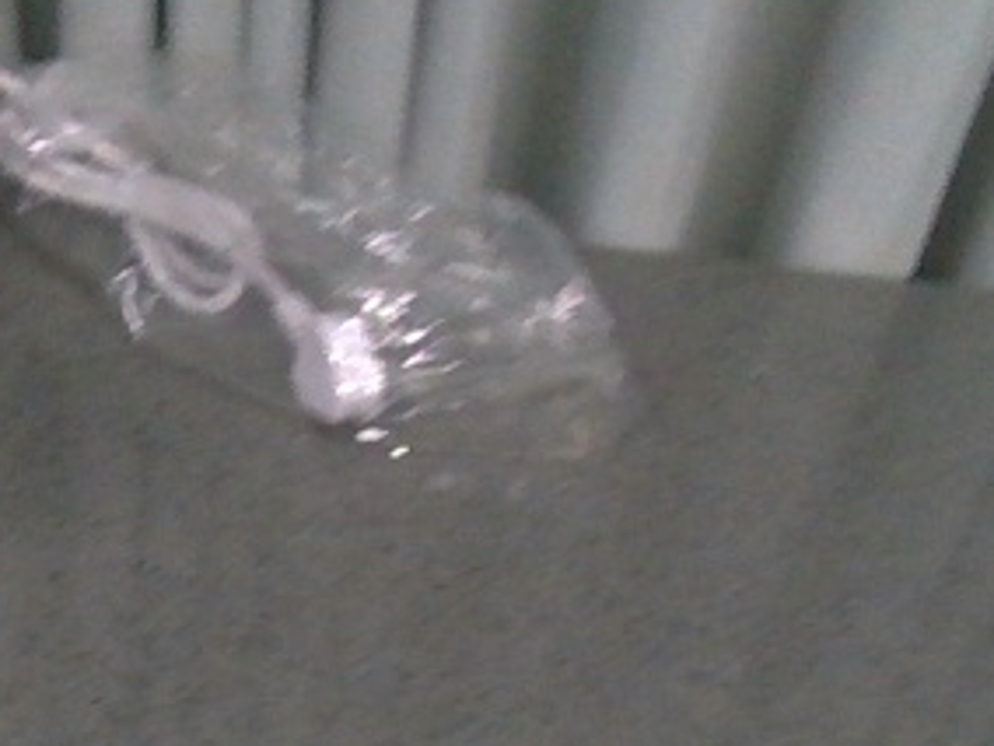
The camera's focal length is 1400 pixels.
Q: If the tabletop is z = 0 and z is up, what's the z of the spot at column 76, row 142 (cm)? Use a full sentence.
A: Relative to the tabletop, the height of the spot at column 76, row 142 is 3.9 centimeters.
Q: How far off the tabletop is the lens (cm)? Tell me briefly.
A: The camera is 24.7 centimeters above the tabletop.
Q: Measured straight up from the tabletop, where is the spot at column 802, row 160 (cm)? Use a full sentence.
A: Relative to the tabletop, the height of the spot at column 802, row 160 is 4.1 centimeters.
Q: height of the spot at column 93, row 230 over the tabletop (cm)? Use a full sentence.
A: Relative to the tabletop, the height of the spot at column 93, row 230 is 1.9 centimeters.
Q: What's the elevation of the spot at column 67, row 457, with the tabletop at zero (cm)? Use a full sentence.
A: The spot at column 67, row 457 is 0.0 centimeters above the tabletop.
